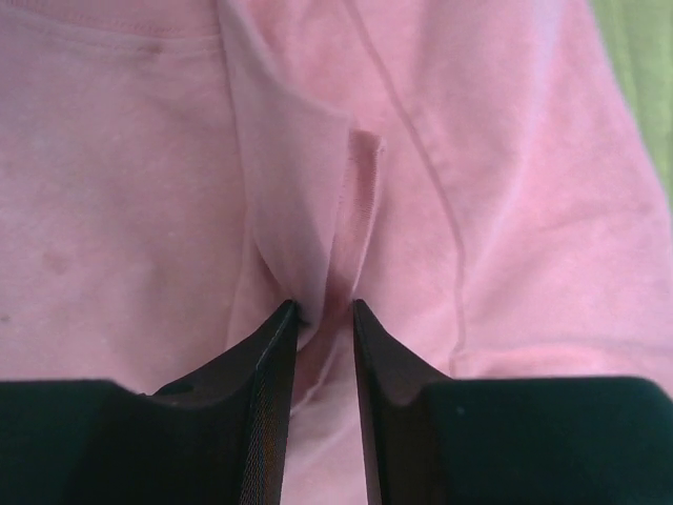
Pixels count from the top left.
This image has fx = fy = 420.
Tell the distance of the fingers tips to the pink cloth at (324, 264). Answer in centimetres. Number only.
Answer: 1.6
